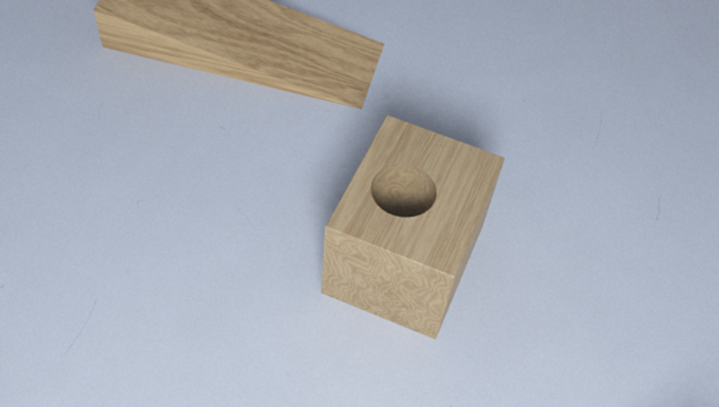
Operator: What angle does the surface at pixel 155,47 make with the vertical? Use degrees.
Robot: about 0°
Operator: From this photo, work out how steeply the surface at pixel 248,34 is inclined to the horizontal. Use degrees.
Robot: about 10°
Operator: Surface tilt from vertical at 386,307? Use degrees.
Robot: about 0°
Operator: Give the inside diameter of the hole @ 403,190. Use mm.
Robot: about 35 mm
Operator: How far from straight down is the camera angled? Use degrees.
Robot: about 36°
